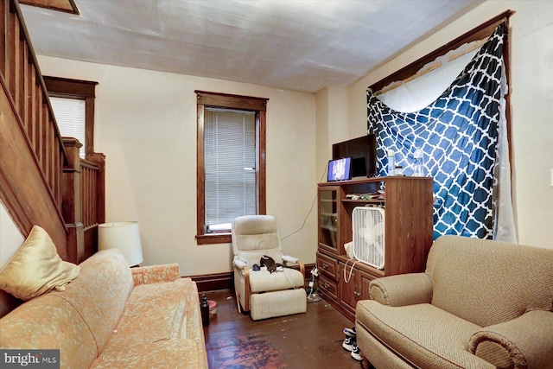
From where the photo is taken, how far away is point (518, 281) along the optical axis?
157 centimetres

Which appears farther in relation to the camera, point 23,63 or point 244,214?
point 244,214

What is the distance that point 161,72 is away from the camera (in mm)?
3262

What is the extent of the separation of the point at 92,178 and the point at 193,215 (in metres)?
1.18

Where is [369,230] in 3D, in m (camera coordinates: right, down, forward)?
(0.88, 0.44, 2.45)

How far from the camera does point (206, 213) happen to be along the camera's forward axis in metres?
3.54

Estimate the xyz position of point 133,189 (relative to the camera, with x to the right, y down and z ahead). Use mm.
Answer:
(-1740, 63, 3141)

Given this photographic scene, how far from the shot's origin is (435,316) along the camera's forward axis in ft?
5.82

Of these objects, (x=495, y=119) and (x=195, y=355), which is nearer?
(x=195, y=355)

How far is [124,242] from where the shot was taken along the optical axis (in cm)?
254

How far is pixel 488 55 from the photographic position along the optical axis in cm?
199

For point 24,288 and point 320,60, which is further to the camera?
point 320,60

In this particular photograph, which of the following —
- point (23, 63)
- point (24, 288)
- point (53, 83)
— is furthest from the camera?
point (53, 83)

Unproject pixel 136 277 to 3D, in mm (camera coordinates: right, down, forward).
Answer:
(-1326, 887, 2453)

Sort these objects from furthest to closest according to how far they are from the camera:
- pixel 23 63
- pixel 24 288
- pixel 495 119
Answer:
pixel 495 119
pixel 23 63
pixel 24 288

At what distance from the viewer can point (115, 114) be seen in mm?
3082

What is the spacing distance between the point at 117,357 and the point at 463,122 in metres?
2.90

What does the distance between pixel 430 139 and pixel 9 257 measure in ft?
10.2

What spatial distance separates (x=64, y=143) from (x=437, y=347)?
2.96 m

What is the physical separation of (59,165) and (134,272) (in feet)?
3.74

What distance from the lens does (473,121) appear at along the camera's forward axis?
2088mm

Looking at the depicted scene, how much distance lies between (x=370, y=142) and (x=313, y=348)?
82.9 inches

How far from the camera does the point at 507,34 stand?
193cm
